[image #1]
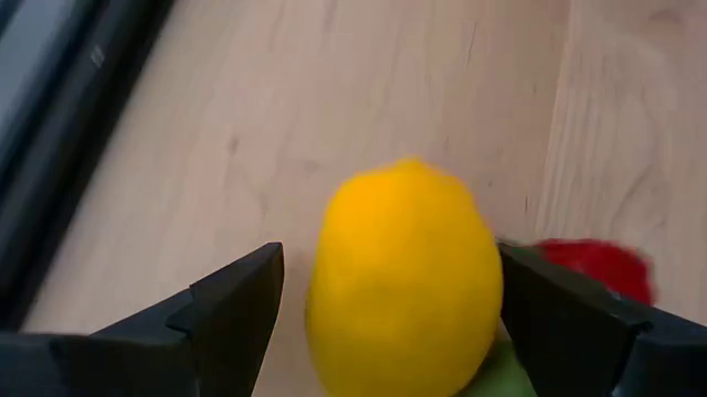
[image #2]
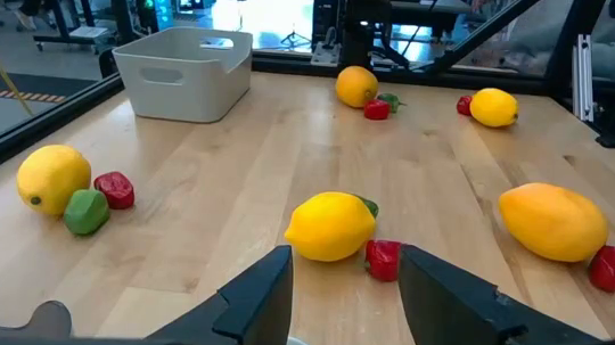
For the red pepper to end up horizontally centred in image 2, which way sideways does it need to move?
right
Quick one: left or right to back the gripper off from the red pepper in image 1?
left
